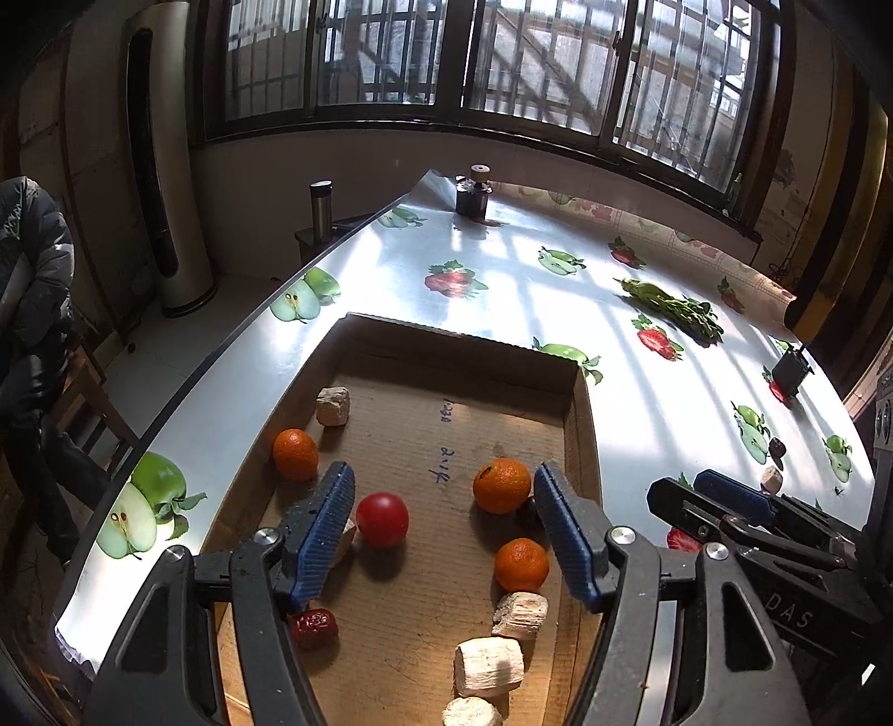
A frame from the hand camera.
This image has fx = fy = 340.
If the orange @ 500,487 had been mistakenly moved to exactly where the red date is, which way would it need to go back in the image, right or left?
Right
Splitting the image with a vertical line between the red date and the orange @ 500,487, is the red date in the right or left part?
Left
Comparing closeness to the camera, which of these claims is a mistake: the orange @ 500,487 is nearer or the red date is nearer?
The orange is nearer
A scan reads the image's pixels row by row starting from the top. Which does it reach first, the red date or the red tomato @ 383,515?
The red tomato
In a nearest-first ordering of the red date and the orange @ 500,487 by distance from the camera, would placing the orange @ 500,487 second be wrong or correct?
Correct
